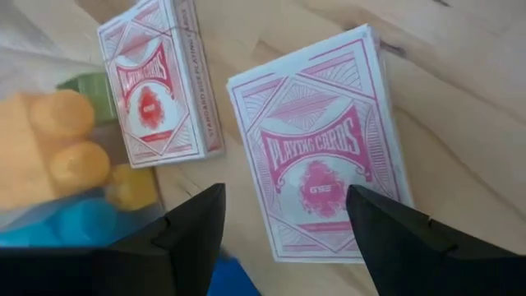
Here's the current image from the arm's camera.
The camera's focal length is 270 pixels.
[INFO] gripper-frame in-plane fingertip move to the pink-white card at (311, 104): right: 10mm, up: 33mm
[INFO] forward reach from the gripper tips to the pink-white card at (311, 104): 19mm
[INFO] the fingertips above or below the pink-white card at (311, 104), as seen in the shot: below
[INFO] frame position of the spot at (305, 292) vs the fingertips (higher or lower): lower
